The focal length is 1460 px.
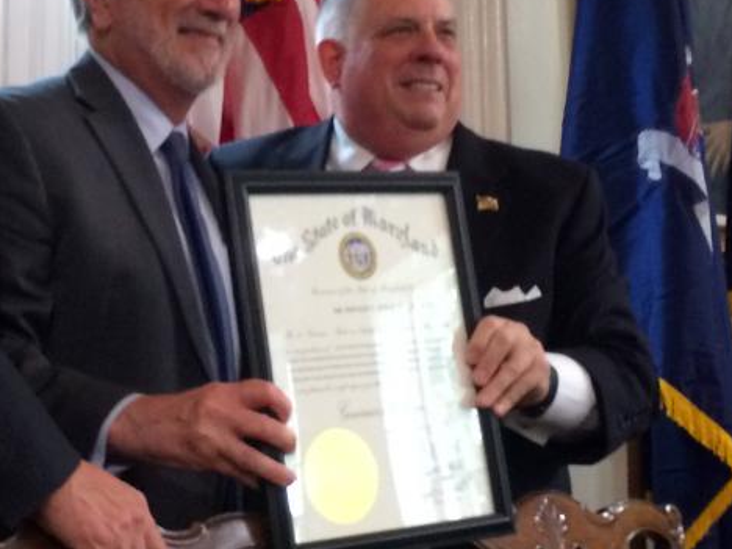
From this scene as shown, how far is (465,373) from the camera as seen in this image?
159 centimetres

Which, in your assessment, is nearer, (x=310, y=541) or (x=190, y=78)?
(x=310, y=541)

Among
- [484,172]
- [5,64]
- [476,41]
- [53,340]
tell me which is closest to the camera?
[53,340]

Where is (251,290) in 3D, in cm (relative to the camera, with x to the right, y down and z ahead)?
(-11, 2, 142)

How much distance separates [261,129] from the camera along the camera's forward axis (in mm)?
2834

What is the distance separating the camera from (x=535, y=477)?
199cm

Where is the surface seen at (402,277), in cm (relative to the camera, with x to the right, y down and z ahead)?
(4, 0, 155)

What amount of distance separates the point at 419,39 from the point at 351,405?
882mm

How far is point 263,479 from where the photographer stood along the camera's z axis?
139cm

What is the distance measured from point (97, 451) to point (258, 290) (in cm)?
24

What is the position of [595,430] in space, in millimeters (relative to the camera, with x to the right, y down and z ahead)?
(298, 203, 1902)

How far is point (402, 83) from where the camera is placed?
7.14ft

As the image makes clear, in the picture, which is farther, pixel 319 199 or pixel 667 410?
pixel 667 410

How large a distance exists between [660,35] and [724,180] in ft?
2.04

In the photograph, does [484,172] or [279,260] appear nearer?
[279,260]

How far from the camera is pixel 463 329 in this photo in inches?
62.9

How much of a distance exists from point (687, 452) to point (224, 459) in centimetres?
193

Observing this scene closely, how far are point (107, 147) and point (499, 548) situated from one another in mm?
656

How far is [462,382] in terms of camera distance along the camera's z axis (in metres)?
1.58

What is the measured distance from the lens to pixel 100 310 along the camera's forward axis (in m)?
1.63

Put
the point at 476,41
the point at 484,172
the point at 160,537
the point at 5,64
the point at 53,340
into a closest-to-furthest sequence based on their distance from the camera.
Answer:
the point at 160,537, the point at 53,340, the point at 484,172, the point at 5,64, the point at 476,41

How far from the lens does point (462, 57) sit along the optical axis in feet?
10.6

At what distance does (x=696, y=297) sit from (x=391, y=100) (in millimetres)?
1189
